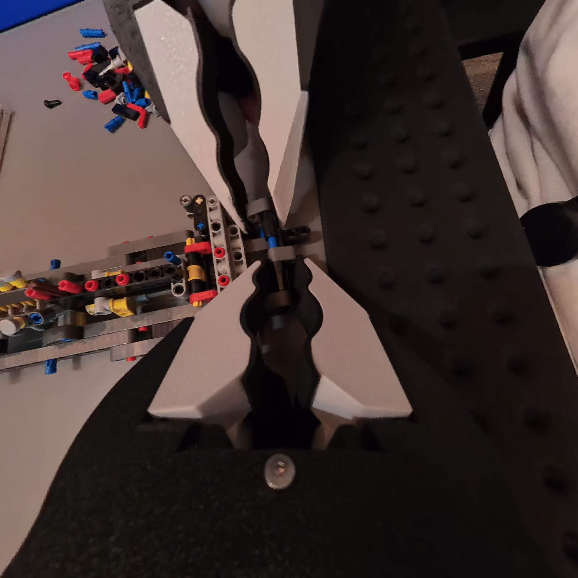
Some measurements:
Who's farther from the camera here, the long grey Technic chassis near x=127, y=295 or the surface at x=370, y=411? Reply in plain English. Between the long grey Technic chassis near x=127, y=295 and the surface at x=370, y=411, the object deeper in the scene is the long grey Technic chassis near x=127, y=295.
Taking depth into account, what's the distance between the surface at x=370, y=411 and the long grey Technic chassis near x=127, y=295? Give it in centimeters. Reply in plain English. Straight-line distance, the surface at x=370, y=411 to the long grey Technic chassis near x=127, y=295: 13.5 cm.
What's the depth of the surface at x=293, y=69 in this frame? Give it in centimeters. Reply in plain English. From the viewpoint of this photo, the surface at x=293, y=69 is 10.9 cm away.
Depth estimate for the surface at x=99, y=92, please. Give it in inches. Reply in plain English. The distance between the lens and the surface at x=99, y=92 is 8.8 in.
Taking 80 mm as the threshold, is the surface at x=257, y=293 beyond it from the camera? Yes.
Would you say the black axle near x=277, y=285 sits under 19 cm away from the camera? Yes.
